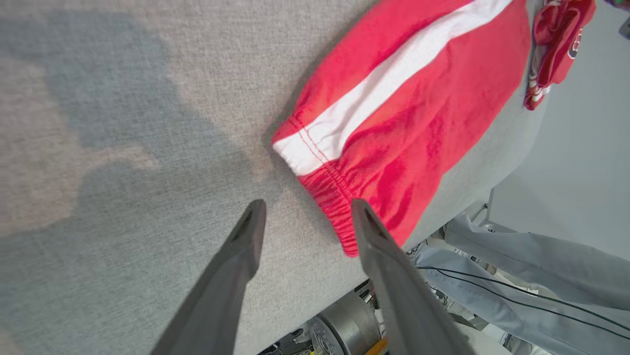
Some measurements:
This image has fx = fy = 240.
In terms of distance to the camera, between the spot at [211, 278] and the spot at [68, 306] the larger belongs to the spot at [68, 306].
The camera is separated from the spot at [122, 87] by ten centimetres.
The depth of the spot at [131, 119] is ten centimetres.
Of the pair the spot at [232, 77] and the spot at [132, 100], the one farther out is the spot at [232, 77].
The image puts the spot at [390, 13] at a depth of fourteen centimetres.
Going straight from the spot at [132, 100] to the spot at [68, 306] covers ten centimetres.
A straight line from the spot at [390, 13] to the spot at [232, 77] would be ten centimetres long.
